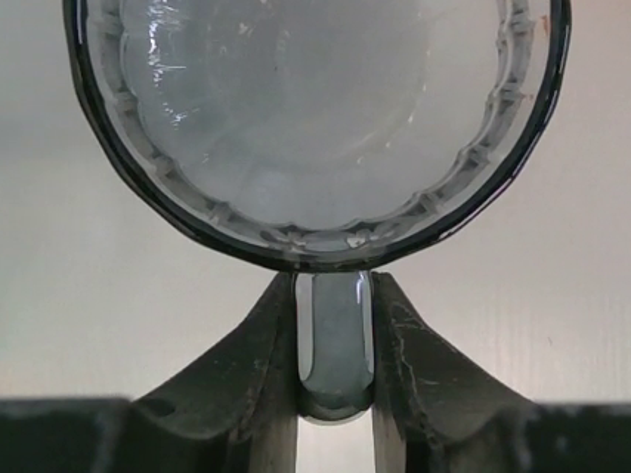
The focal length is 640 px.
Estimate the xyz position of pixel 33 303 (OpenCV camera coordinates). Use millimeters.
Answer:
(-99, 23, 228)

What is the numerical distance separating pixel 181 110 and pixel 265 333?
3.9 centimetres

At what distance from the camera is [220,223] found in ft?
0.345

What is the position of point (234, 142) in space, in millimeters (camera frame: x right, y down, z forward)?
(-14, -16, 108)

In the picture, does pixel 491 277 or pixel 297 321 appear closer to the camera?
pixel 297 321

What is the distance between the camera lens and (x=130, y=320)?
0.235 m

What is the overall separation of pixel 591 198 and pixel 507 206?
0.038 metres

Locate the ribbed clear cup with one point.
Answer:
[316,45]

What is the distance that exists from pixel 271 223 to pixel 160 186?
0.75 inches

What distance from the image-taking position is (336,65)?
106 mm

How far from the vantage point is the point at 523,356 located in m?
0.267

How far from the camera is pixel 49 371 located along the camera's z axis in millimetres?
233

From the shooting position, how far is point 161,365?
24.0 centimetres

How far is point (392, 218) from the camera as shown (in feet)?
0.356

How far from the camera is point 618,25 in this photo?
247 millimetres

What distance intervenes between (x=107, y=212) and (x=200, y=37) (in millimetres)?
137

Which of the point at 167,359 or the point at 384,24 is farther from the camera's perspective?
the point at 167,359
